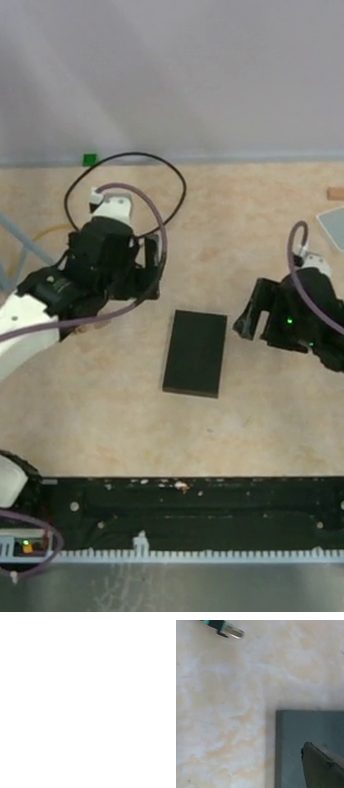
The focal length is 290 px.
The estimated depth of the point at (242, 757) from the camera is 31.2 cm.
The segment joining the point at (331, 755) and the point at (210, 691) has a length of 20.2 cm.
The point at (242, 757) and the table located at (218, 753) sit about 2.6 cm from each other.
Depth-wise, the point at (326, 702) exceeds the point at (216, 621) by 4.6 cm.
